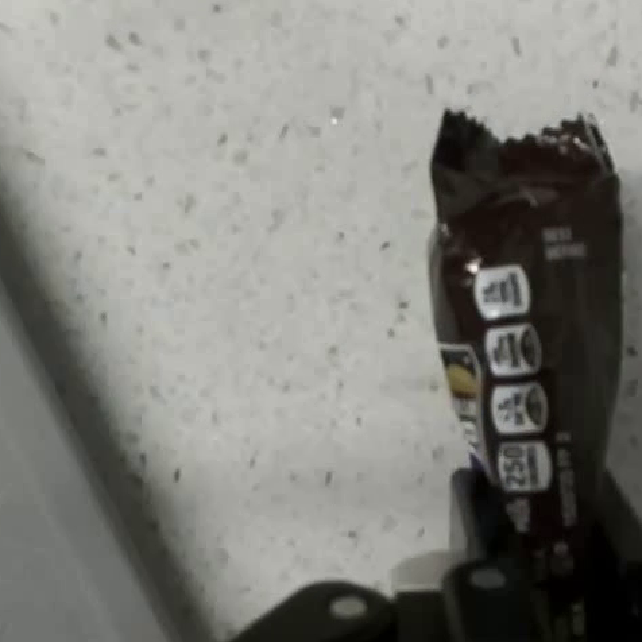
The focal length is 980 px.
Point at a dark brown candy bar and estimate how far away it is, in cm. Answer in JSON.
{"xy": [529, 208], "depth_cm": 13.4}
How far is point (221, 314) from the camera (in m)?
0.189
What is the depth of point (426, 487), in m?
0.199
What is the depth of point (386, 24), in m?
0.177
